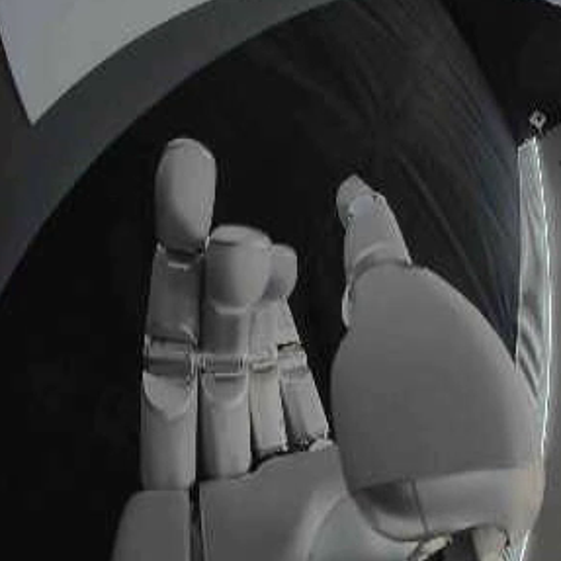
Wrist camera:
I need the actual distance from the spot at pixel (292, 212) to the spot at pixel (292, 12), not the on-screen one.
The actual distance between the spot at pixel (292, 212) and the spot at pixel (292, 12) is close to 0.374 m.

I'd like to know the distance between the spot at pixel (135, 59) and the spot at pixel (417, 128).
The actual distance between the spot at pixel (135, 59) and the spot at pixel (417, 128) is close to 1.167 m.

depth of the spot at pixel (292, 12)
From the lens, the spot at pixel (292, 12) is about 0.384 m away.

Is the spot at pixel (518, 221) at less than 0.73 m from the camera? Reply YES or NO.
NO

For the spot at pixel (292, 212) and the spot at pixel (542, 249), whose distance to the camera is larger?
Out of the spot at pixel (292, 212) and the spot at pixel (542, 249), the one further from the camera is the spot at pixel (542, 249).

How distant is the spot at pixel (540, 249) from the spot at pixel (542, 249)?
Taking depth into account, the spot at pixel (542, 249) and the spot at pixel (540, 249) are 0.022 m apart.

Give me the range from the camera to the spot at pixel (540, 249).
The spot at pixel (540, 249) lies at roughly 1.359 m from the camera.

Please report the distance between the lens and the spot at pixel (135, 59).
The spot at pixel (135, 59) sits 0.203 m from the camera.

